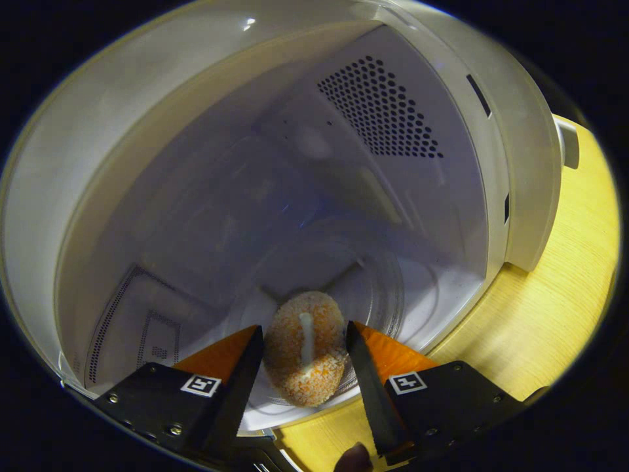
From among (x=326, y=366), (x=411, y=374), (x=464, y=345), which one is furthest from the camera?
(x=464, y=345)

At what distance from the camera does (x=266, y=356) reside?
4.59 inches

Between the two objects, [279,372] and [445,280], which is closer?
[279,372]

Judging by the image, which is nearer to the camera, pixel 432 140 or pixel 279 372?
pixel 432 140

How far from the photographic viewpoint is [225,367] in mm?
73

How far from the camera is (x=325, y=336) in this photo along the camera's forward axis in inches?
4.53

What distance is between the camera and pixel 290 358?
10.5 cm

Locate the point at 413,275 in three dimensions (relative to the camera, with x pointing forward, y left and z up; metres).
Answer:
(0.160, -0.084, -0.037)

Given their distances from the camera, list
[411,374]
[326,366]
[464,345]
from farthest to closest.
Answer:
1. [464,345]
2. [326,366]
3. [411,374]

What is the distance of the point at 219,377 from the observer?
0.209 feet

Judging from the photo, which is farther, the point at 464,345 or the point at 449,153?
the point at 464,345

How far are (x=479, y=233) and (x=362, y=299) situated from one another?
117mm

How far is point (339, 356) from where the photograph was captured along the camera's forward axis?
11.2 centimetres

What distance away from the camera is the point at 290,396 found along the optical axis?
9.3 cm

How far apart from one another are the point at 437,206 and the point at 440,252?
0.056 meters

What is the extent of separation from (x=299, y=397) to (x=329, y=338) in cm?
5.0

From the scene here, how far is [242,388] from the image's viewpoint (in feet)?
0.232

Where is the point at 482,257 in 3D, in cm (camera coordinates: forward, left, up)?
(10.3, -11.0, -1.5)

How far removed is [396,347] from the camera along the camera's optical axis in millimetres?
90

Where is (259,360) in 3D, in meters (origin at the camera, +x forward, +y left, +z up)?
(0.109, 0.035, -0.091)

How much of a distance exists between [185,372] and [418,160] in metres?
0.155

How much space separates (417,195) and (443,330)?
0.109m
